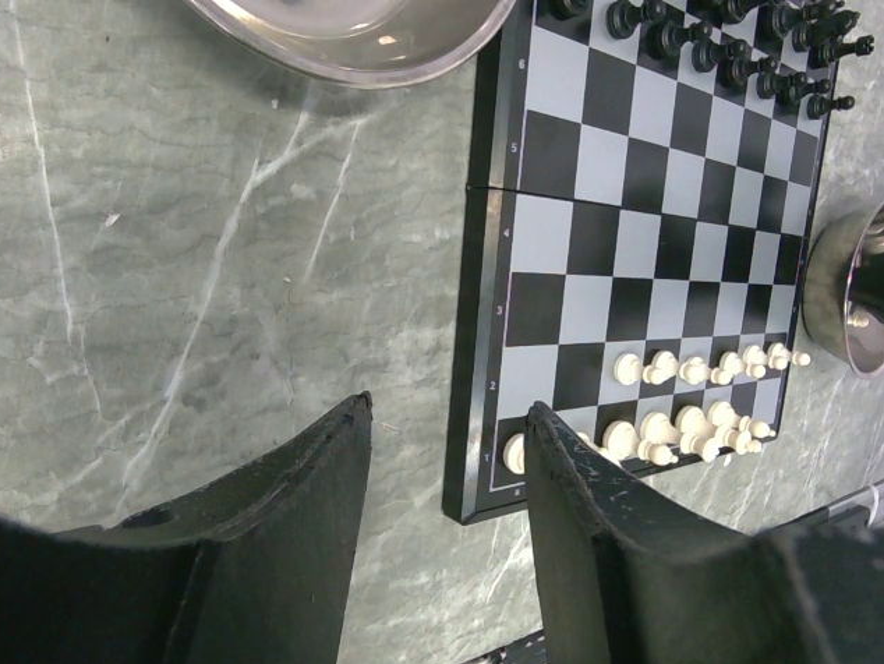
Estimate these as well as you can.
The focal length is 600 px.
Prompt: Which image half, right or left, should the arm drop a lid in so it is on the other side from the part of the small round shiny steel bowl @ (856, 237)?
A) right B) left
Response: B

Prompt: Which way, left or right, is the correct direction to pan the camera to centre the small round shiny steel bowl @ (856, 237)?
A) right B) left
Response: A

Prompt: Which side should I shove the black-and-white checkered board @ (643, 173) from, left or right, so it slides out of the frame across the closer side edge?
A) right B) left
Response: B

